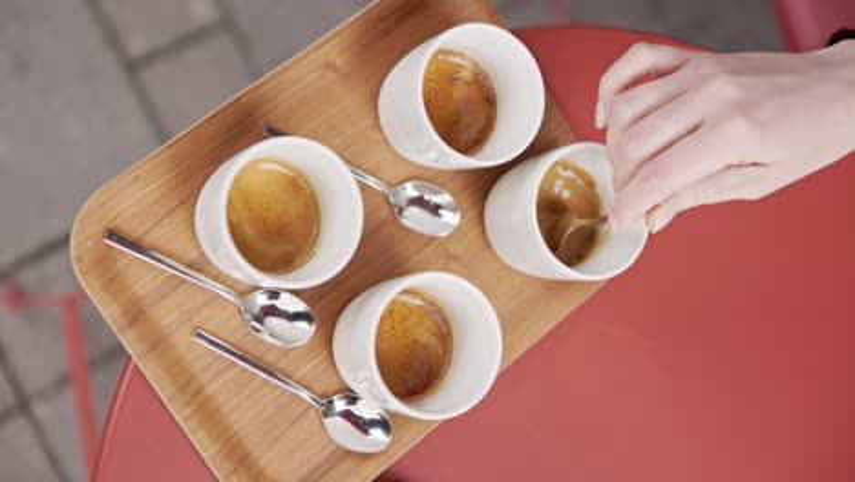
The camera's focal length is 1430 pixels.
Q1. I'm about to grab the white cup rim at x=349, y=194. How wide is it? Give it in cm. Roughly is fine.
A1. around 7 cm

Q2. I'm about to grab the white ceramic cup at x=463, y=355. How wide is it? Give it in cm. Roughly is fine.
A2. around 7 cm

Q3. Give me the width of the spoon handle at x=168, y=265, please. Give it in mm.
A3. around 5 mm

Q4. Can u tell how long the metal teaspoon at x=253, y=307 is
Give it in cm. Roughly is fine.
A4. around 11 cm

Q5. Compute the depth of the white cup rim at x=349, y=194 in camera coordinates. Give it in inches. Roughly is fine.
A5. around 26 in

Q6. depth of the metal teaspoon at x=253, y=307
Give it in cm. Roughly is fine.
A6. around 68 cm

